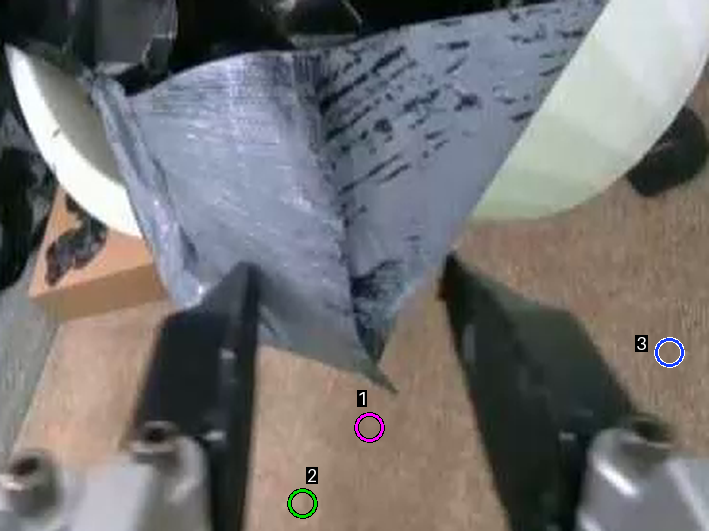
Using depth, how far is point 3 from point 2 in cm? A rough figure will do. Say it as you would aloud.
thirty-two centimetres

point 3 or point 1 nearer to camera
point 3

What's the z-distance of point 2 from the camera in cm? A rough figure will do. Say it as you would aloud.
fifty-eight centimetres

